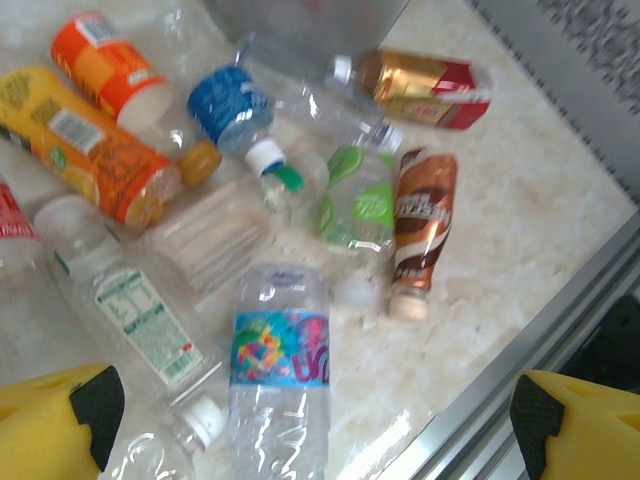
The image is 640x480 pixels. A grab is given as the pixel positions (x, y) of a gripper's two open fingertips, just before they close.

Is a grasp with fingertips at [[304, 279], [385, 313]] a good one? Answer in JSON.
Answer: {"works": true}

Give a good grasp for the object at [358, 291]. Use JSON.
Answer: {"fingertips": [[315, 284], [375, 307]]}

